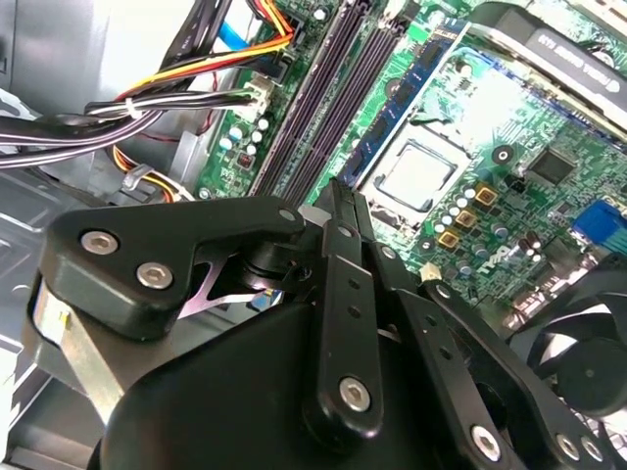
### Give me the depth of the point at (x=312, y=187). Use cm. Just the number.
25.0

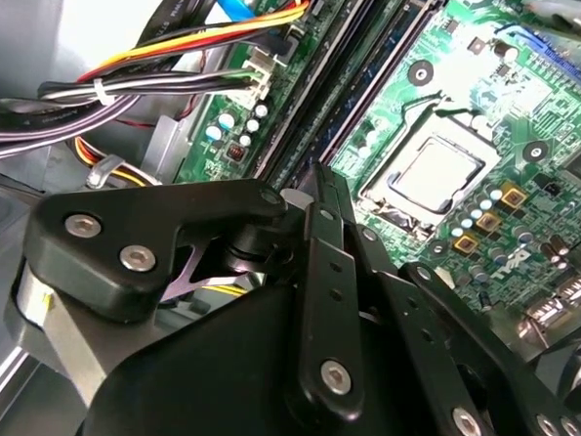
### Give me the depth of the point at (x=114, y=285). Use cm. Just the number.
6.6

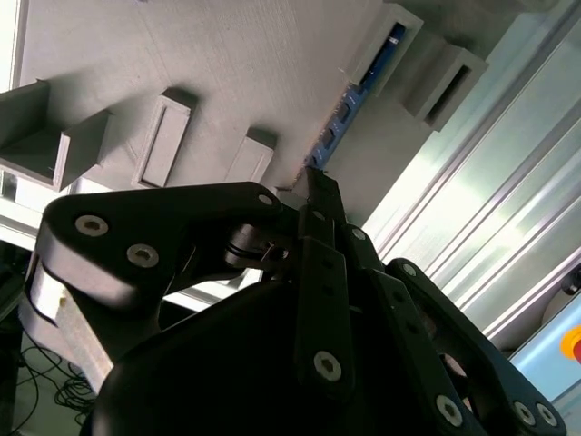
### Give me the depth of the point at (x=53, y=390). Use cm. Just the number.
153.2

